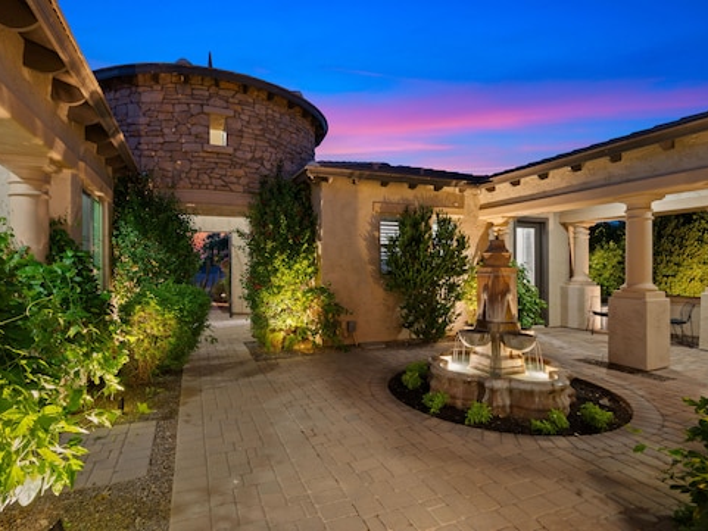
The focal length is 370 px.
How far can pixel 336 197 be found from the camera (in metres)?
8.71

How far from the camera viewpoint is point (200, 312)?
6282 millimetres

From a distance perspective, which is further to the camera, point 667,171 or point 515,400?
point 667,171

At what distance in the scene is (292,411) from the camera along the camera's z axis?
16.2 ft

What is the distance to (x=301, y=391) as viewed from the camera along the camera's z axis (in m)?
5.71

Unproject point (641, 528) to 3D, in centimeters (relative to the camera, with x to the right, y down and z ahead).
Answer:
(209, 192, 285)

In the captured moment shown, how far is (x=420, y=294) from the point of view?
902 cm

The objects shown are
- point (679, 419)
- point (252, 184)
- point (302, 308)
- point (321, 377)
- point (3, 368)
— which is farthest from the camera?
point (252, 184)

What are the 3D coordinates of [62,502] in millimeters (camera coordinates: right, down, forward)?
(-2373, 1924, 2923)

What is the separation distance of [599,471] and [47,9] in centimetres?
635

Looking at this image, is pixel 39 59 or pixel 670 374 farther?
pixel 670 374

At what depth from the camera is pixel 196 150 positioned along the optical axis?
943 centimetres

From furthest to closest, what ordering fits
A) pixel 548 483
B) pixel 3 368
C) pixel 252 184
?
pixel 252 184 → pixel 548 483 → pixel 3 368

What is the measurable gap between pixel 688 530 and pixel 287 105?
1129 cm

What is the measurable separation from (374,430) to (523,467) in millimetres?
1561

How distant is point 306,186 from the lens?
30.9 feet

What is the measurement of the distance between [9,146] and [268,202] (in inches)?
228

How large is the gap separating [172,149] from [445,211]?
7139mm

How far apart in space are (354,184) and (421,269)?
101 inches

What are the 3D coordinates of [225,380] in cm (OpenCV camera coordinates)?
(-220, 195, 627)

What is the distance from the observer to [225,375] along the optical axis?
6.53m

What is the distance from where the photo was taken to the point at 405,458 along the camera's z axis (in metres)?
3.79
